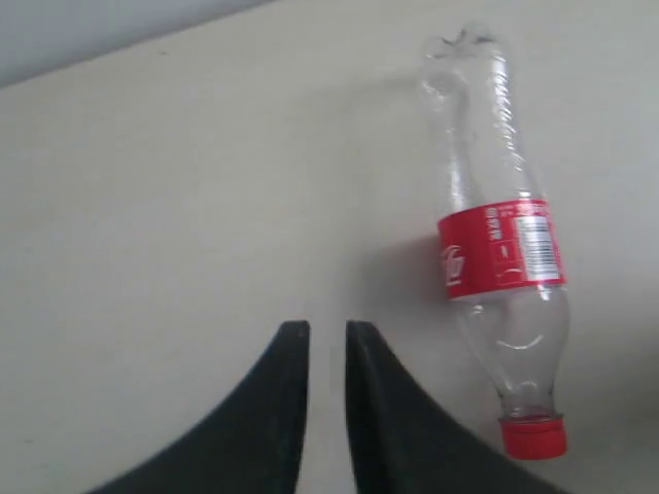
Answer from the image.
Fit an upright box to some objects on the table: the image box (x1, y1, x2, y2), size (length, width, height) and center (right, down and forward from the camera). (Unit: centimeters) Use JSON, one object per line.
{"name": "clear plastic bottle", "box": [422, 24, 569, 459], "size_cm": [27.2, 6.5, 6.4], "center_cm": [9.2, -2.7, 29.9]}

